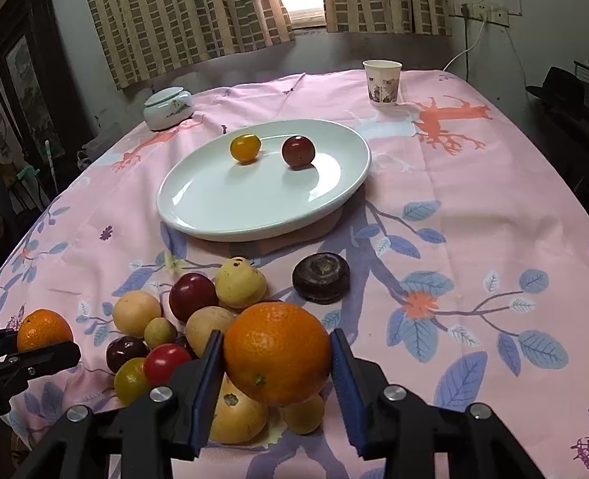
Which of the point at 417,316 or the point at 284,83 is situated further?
the point at 284,83

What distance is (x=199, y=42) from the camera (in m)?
1.00

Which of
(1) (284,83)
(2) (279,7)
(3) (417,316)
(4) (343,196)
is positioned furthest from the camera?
(2) (279,7)

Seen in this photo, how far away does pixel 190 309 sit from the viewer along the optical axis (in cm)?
20.9

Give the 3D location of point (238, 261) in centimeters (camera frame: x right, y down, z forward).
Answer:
(-4.2, 1.6, 22.1)

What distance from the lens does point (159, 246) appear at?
30.9 cm

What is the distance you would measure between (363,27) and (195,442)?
3.956 feet

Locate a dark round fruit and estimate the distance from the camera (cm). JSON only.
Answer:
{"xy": [321, 278], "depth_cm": 21.8}

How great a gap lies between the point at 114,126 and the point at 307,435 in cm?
139.1

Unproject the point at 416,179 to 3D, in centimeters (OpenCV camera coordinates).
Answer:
(13.8, -7.0, 31.3)

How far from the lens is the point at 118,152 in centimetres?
61.6

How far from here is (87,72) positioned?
1204mm

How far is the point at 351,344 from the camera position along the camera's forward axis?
193 millimetres

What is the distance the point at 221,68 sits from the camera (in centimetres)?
118.7

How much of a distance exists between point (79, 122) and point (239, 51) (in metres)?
1.15

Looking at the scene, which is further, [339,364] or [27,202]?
[27,202]

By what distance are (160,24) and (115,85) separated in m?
0.47

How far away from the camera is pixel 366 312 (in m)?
0.21
